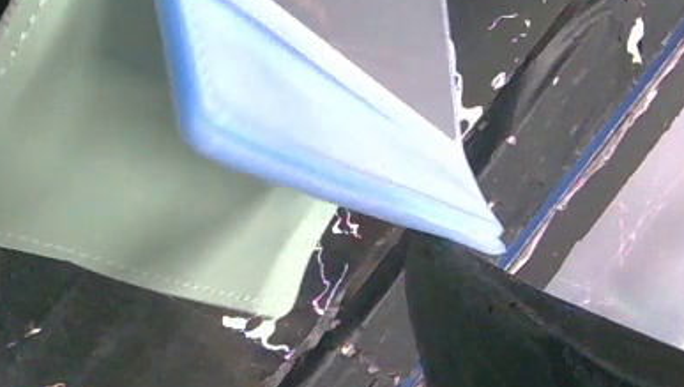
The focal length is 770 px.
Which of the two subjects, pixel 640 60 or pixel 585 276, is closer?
pixel 640 60

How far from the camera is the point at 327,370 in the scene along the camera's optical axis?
0.936 feet

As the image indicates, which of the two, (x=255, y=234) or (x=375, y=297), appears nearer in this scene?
(x=255, y=234)

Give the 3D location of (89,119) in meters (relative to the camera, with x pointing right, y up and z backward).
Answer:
(-0.044, 0.013, -0.127)

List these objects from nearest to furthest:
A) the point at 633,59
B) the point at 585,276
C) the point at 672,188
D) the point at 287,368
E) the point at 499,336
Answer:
the point at 499,336 → the point at 287,368 → the point at 633,59 → the point at 585,276 → the point at 672,188

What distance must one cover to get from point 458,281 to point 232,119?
4.9 centimetres

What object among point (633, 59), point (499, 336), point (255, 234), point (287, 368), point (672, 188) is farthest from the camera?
point (672, 188)

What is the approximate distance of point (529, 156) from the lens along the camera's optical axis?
1.015 ft

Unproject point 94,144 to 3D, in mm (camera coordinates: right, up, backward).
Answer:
(-44, 9, -130)

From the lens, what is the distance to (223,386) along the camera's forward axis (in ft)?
0.769

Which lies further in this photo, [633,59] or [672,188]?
[672,188]

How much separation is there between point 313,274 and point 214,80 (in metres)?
0.150

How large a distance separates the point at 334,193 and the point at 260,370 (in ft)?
0.489

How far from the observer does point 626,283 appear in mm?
487

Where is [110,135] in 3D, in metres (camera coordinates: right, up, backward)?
(-0.041, 0.010, -0.131)

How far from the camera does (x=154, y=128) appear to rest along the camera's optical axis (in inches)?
5.35

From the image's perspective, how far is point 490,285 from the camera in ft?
0.374

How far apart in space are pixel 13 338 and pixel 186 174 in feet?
0.192

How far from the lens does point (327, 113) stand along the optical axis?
114 millimetres

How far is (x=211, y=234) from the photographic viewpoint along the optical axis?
16.0 centimetres

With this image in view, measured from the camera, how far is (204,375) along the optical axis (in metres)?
0.224

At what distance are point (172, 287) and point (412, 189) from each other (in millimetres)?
62

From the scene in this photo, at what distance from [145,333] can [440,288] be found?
3.72 inches
